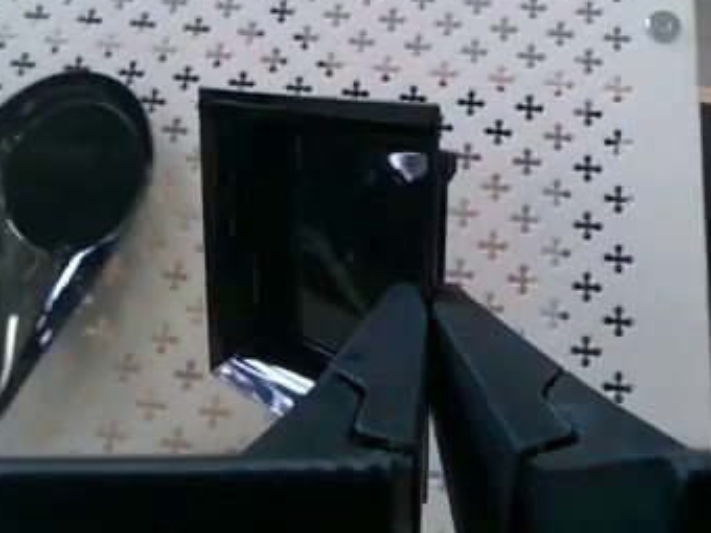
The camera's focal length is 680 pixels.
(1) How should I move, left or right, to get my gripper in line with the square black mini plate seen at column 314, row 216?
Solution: For alignment with the square black mini plate seen at column 314, row 216, the direction of travel is left.
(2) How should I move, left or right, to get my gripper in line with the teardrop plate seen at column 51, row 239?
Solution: For alignment with the teardrop plate seen at column 51, row 239, the direction of travel is left.
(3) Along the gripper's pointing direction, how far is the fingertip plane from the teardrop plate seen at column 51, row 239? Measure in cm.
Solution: Moving straight along its axis, the tool tip reaches the level of the teardrop plate seen at column 51, row 239 after 5.3 centimetres.
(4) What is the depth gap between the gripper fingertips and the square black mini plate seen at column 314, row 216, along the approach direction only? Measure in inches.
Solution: The along-axis distance from the fingertips to the square black mini plate seen at column 314, row 216 works out to 0.8 inches.
